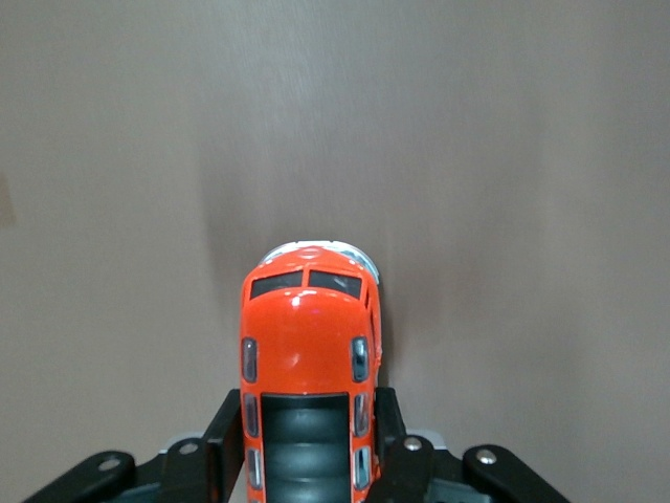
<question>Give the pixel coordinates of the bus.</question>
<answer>(306, 335)</answer>
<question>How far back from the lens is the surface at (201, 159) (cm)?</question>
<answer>16.3 cm</answer>
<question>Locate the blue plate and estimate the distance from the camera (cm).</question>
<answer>blue plate not found</answer>
